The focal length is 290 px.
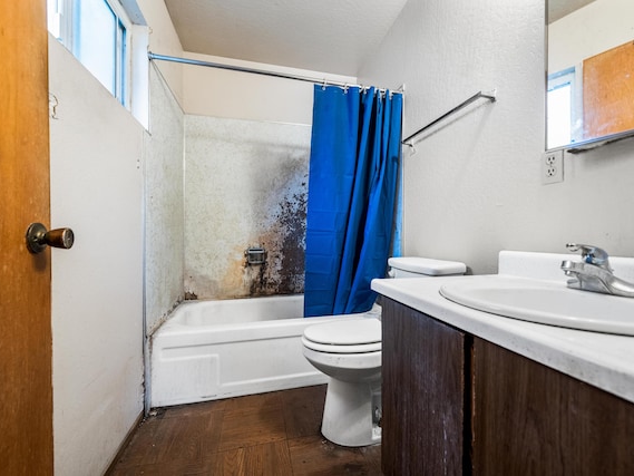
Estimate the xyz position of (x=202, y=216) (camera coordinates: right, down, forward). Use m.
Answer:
(-0.89, -0.17, 2.31)

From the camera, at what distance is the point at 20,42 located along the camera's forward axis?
0.59 meters

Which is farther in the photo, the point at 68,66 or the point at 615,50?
the point at 68,66

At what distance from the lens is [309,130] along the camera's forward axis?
2528 millimetres

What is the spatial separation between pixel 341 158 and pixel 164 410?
5.53ft

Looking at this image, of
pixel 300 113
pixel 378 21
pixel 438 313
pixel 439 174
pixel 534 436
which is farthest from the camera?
pixel 300 113

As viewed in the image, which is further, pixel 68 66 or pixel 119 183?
pixel 119 183

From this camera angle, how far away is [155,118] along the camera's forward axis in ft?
5.25

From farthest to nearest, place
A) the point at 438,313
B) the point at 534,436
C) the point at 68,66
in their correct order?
the point at 68,66, the point at 438,313, the point at 534,436

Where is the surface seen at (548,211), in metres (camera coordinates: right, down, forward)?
(0.78, -0.09, 0.93)

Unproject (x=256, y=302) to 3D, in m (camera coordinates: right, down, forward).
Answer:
(-0.47, 0.52, 2.33)

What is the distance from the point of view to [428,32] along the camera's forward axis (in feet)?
5.10

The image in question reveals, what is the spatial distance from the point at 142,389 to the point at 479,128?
195cm

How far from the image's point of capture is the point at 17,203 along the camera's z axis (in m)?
0.58

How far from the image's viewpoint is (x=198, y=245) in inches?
91.0

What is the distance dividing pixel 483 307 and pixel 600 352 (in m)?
0.20

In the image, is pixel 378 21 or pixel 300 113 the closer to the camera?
pixel 378 21

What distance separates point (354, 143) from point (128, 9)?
1281mm

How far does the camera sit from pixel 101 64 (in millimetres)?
1246

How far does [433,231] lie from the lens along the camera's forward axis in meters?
1.54

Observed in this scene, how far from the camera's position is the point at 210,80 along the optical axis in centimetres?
234

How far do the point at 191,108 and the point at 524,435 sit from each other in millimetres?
2632

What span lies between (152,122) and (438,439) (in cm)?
178
